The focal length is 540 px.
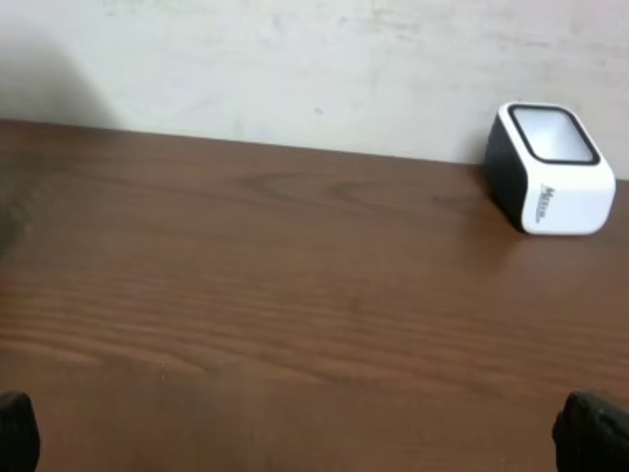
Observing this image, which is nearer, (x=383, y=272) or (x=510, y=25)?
(x=383, y=272)

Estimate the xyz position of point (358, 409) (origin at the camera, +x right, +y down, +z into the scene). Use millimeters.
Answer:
(25, 100, 310)

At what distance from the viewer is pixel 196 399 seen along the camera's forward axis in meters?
0.300

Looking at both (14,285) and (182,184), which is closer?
(14,285)

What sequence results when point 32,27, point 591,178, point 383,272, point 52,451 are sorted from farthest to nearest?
1. point 32,27
2. point 591,178
3. point 383,272
4. point 52,451

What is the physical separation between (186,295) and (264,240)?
92 millimetres

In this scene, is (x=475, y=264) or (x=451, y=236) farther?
(x=451, y=236)

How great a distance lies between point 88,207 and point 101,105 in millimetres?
180

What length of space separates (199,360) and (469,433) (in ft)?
0.533

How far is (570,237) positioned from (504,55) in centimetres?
20.0

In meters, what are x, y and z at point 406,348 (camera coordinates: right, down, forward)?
(0.060, 0.074, 0.358)

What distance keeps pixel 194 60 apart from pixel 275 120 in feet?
0.349

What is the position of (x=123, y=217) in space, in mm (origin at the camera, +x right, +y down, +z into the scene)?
(-162, -15, 448)

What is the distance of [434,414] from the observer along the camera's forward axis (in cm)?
31.3

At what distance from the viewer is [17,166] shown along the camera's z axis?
1.646 ft

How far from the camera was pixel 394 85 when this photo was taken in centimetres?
57.8

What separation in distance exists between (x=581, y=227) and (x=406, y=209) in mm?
164

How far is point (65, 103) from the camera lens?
580mm

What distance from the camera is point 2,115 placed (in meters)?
0.585

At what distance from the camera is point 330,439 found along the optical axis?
29.0cm

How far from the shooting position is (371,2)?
533 mm

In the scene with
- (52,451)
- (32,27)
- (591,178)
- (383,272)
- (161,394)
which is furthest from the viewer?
(32,27)

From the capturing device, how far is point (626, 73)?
57.8 centimetres
